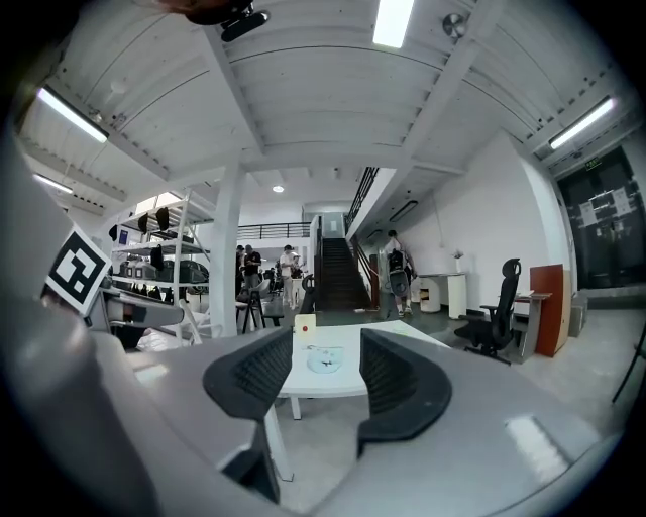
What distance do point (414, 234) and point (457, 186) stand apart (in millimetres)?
1755

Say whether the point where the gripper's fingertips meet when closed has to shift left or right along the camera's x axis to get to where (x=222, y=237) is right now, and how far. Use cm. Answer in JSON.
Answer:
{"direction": "left", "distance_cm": 119.4}

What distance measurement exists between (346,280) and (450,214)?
3.06 metres

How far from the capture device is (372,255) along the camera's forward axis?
347.4 cm

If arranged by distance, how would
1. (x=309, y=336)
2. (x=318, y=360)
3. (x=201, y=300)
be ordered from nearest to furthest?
(x=318, y=360)
(x=309, y=336)
(x=201, y=300)

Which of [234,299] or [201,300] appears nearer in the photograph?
[234,299]

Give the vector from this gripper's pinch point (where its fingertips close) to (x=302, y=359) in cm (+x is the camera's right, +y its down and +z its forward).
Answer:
(-9.3, 37.5, 43.0)

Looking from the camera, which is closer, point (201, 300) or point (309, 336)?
point (309, 336)

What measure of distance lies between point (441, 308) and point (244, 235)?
740.7 centimetres

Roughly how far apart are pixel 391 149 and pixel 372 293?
2.82 meters

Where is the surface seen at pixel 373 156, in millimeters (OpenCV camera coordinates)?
(612, -1285, 1744)

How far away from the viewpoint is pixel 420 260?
3.44 metres

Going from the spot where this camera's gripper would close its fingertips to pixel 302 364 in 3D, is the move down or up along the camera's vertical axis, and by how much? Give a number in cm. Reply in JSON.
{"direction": "down", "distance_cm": 37.0}

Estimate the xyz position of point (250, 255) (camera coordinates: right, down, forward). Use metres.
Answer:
(-1.975, 0.050, 3.684)

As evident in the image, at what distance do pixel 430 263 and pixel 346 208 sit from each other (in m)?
4.67

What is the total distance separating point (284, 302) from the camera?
408.5 cm

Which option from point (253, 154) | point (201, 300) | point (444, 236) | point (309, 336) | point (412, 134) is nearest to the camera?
point (309, 336)

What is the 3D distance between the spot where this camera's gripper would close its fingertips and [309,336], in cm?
79.9

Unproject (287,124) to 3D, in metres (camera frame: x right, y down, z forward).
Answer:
(-0.479, -1.549, 1.463)

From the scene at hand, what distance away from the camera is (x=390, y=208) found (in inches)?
147.70

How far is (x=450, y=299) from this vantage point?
1998 mm

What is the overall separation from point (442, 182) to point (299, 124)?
9.151ft

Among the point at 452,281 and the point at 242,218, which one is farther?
the point at 242,218

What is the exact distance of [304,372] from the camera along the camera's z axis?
45.1 centimetres

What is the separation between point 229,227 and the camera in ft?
5.31

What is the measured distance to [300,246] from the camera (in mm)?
6085

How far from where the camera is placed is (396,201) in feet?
11.11
